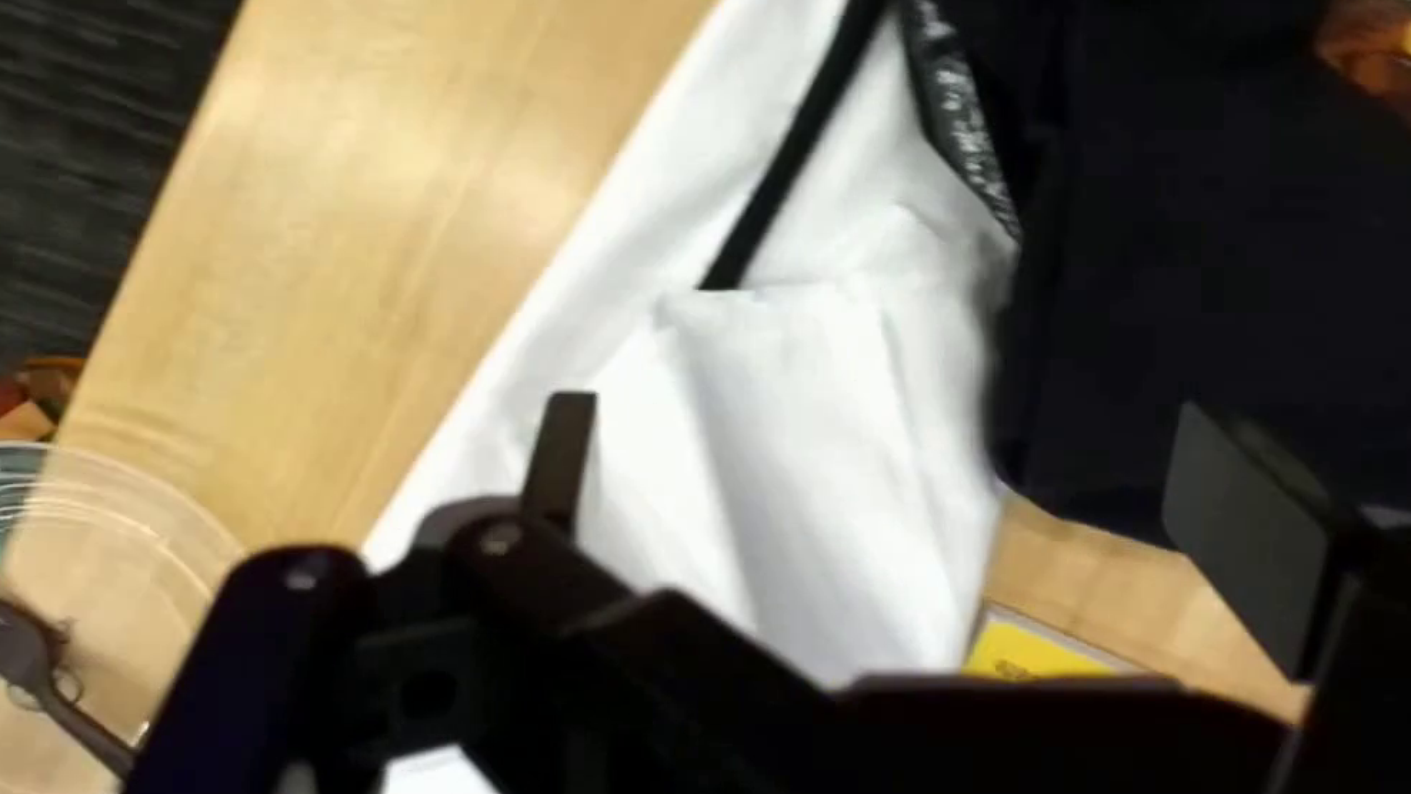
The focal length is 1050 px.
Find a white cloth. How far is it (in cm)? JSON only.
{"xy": [800, 424], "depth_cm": 36.4}
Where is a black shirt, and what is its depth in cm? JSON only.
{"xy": [1227, 183], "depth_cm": 32.2}
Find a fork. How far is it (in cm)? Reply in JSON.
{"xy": [12, 651], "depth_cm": 38.3}
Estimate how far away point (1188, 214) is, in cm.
32.5
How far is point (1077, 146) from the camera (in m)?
0.323
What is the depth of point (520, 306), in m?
0.369
